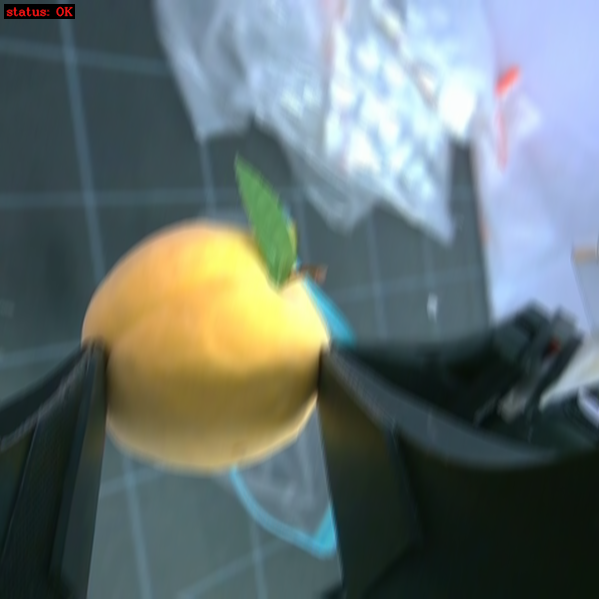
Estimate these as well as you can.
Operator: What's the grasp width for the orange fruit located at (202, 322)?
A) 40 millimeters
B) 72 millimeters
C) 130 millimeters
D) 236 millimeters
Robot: B
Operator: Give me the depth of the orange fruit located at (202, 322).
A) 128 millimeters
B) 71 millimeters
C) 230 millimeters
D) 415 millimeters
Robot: A
